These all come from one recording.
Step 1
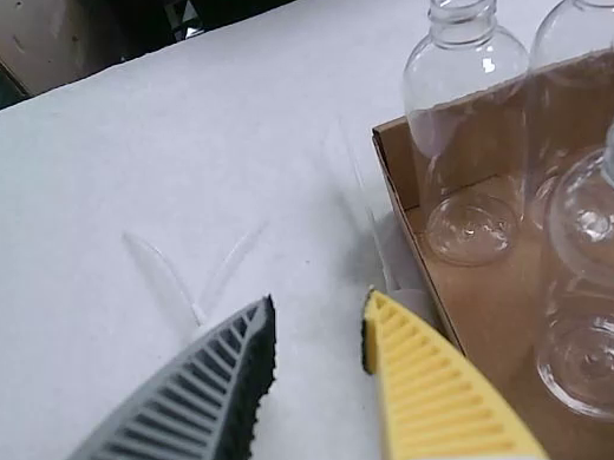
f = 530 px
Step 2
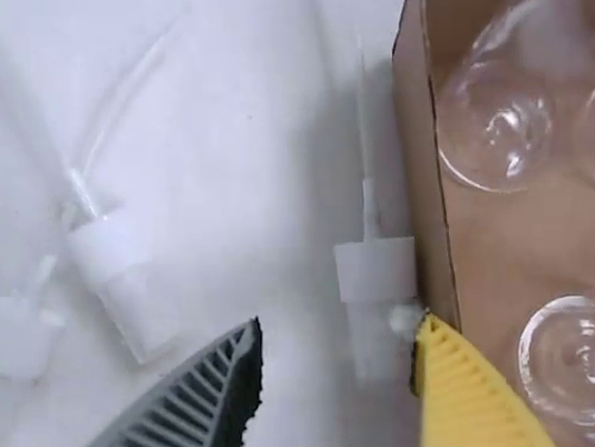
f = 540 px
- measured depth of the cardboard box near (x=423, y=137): 138 mm
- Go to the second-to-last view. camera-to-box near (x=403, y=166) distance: 232 mm
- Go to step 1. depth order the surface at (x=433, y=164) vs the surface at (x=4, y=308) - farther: The surface at (x=4, y=308)
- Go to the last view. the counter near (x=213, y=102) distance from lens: 175 mm
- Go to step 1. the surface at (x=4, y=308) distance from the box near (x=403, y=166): 227 mm
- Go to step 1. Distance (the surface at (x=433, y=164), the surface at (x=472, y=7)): 62 mm
